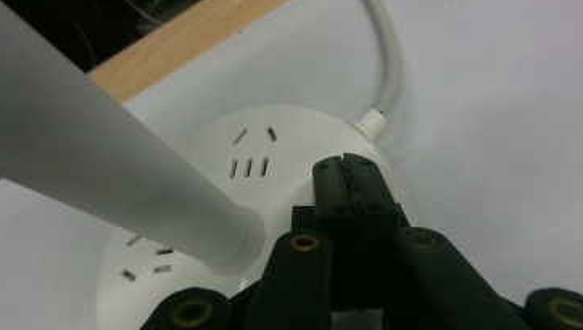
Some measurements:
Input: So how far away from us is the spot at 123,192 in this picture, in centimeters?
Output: 7.4
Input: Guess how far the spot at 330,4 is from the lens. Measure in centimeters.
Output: 20.5
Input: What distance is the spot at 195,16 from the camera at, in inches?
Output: 11.5
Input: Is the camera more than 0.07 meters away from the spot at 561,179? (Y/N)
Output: Y
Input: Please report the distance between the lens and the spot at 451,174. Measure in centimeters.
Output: 13.2
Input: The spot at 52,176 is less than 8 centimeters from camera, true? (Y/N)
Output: Y
